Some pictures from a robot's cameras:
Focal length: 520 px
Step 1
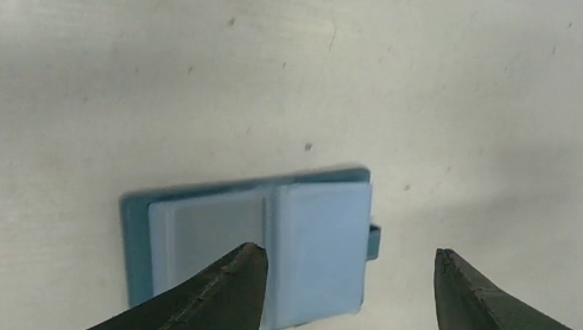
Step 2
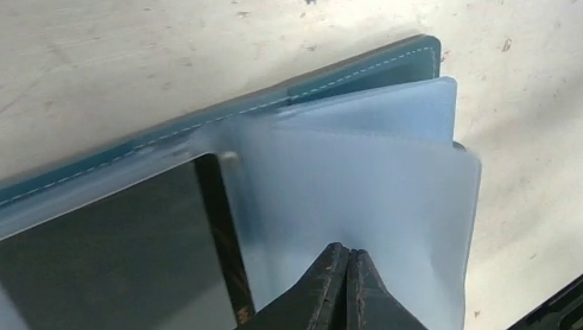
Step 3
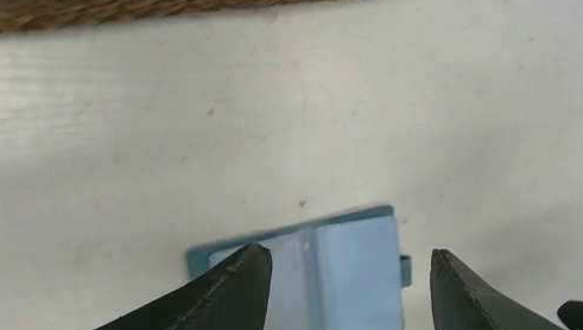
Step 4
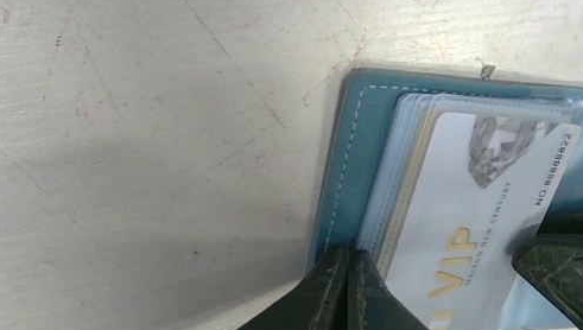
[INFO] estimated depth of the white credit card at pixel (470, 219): 148 mm
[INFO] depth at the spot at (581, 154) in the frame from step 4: 155 mm
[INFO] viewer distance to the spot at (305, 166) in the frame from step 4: 134 mm
